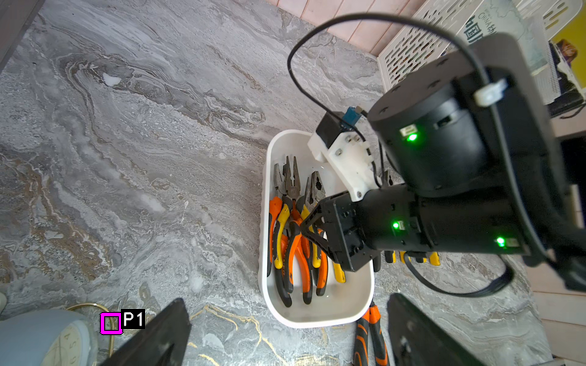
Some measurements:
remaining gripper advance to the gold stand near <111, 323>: 7.4 centimeters
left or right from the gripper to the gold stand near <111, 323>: left
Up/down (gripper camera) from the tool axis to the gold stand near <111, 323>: down
